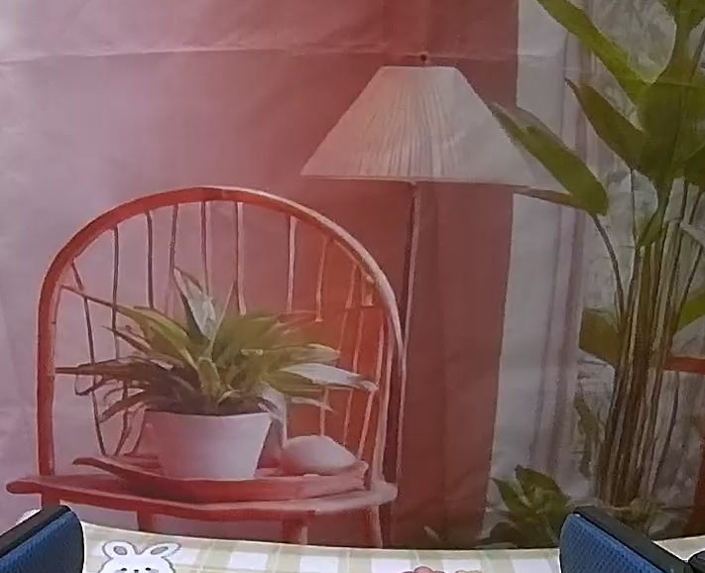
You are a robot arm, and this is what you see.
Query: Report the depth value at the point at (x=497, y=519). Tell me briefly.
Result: Around 34.0 inches.
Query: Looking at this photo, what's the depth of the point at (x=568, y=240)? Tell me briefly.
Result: Maybe 30.9 inches.
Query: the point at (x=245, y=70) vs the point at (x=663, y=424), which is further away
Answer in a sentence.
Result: The point at (x=663, y=424) is more distant.
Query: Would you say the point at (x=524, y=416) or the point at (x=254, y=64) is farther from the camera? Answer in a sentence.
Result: The point at (x=524, y=416), it's more distant.
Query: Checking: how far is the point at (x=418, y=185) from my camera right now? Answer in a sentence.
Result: Its depth is about 29.9 inches.
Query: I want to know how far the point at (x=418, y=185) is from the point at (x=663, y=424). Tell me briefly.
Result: Just about 16.6 inches.
